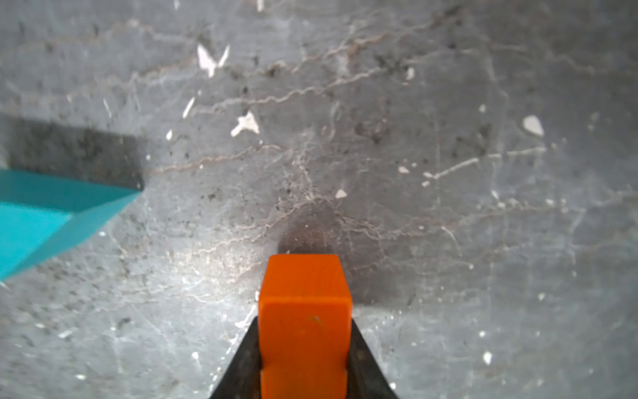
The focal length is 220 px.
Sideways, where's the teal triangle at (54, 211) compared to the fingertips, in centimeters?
7.6 centimeters to the left
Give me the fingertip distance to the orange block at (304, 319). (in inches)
1.1 inches
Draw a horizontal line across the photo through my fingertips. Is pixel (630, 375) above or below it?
below
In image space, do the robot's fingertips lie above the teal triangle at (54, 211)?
no
